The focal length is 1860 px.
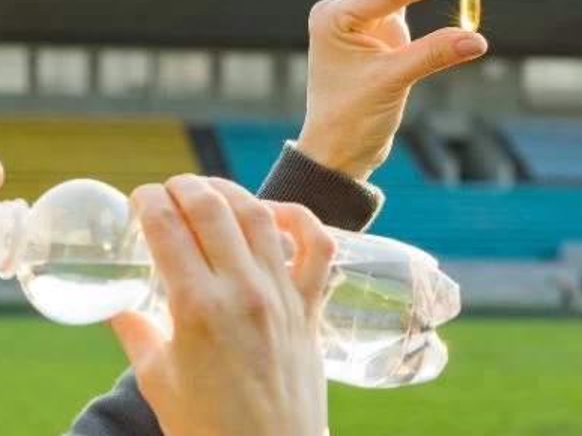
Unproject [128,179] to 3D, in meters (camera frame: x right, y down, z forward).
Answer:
(-2.77, -0.65, 31.77)

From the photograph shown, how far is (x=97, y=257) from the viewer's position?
164cm

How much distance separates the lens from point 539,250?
29196 mm

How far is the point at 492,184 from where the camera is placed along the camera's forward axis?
33.7 m

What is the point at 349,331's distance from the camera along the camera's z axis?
1.91m

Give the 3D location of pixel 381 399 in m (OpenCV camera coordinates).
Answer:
(0.64, 1.29, 13.37)

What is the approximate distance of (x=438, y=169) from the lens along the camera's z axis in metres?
33.7

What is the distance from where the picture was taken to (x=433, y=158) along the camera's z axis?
34.1 m

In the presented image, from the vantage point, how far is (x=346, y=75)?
6.20 feet

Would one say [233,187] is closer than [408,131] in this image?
Yes

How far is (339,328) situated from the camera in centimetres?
192

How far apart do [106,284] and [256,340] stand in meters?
0.46

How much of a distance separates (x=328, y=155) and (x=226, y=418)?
0.69 meters

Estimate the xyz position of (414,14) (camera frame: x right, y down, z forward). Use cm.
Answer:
(183, -303, 2767)

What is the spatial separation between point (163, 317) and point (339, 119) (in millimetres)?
283

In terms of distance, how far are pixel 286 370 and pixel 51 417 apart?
10.2 m

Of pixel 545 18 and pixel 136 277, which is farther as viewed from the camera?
pixel 545 18

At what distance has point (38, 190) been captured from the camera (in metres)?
30.2

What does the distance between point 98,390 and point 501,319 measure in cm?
1166

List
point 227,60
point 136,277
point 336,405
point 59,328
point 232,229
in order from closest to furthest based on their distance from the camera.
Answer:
point 232,229 → point 136,277 → point 336,405 → point 59,328 → point 227,60

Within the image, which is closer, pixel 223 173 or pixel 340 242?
pixel 340 242

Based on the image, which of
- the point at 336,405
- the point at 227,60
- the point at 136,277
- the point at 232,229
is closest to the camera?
the point at 232,229

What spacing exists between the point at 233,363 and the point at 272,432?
0.05 metres
